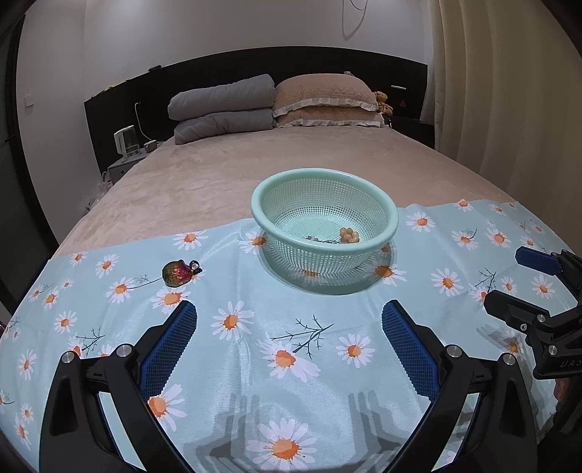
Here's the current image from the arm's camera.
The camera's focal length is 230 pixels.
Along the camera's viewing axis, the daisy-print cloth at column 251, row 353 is 8.5 in out.
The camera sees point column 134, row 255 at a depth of 13.8 in.
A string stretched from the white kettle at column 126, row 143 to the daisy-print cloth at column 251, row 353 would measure 66.6 in.
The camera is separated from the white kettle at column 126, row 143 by 48.1 in.
